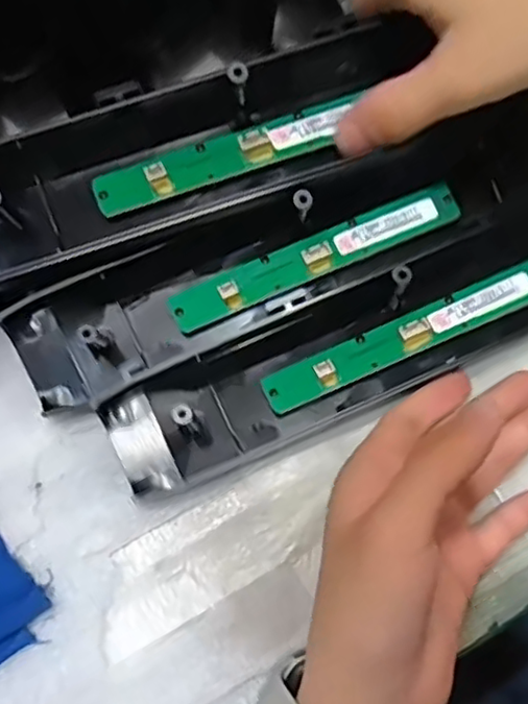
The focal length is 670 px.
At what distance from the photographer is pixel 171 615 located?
0.865ft

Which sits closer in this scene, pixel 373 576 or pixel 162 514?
pixel 373 576

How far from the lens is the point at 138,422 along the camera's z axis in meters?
0.30

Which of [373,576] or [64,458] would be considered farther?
[64,458]

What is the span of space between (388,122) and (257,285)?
0.09m

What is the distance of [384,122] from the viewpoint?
0.929ft

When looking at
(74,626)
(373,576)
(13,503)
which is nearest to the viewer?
(373,576)

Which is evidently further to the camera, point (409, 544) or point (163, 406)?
point (163, 406)

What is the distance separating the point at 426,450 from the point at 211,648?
0.403ft

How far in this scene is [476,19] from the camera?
0.26 m

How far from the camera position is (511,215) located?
1.050ft

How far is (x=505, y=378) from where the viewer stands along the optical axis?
0.29m

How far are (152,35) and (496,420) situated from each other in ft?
0.81

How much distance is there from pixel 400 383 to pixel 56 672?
0.19 meters

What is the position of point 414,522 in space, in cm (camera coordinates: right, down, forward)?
(4.8, 5.4, 20.2)

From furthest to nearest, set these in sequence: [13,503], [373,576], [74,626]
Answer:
[13,503] > [74,626] > [373,576]

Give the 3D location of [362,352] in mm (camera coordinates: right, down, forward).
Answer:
(44, 2, 295)

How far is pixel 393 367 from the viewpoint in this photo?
29.3 cm

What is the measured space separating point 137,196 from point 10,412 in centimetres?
11.0

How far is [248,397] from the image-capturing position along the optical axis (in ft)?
0.99

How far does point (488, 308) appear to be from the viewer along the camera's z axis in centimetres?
29.8

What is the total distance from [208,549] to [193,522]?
0.53 inches

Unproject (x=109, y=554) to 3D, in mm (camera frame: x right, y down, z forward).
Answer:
(-65, 86, 277)
